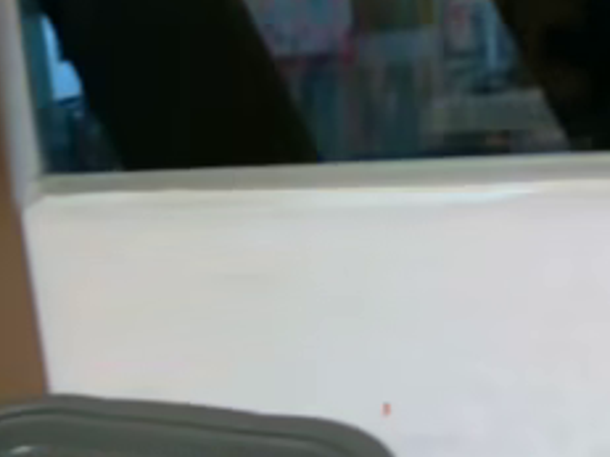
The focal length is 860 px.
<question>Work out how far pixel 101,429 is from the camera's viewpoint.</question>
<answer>Approx. 21.2 inches</answer>
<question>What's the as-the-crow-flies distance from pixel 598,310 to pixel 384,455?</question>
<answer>Approx. 11.5 inches</answer>
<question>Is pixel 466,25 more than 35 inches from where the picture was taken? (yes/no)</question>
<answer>No</answer>
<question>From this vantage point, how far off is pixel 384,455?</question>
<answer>Approx. 18.0 inches</answer>
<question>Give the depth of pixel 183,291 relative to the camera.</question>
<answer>Approx. 31.0 inches</answer>
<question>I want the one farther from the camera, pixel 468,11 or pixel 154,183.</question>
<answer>Pixel 154,183</answer>
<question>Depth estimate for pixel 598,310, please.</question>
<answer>Approx. 26.6 inches</answer>
